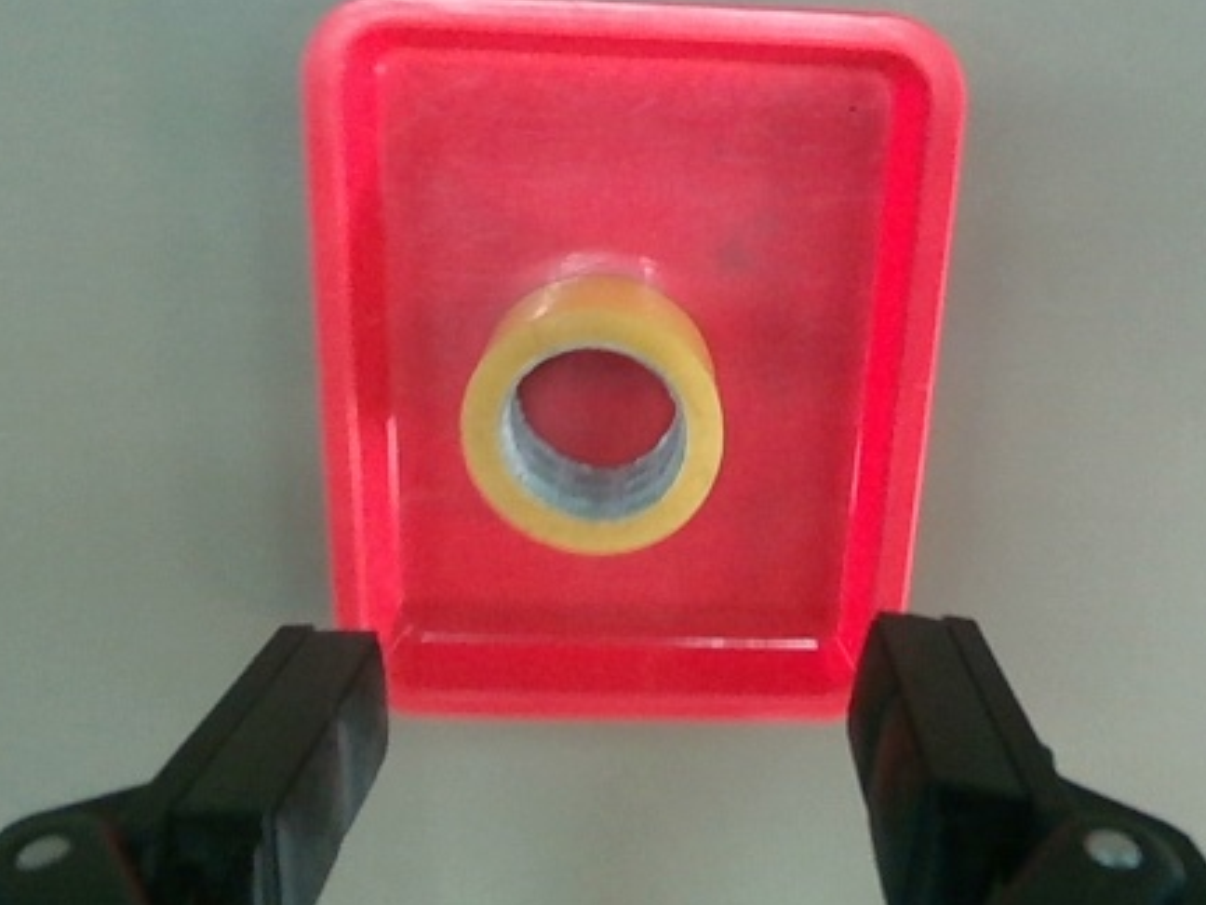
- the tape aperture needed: 11 centimeters
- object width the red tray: 27 centimeters
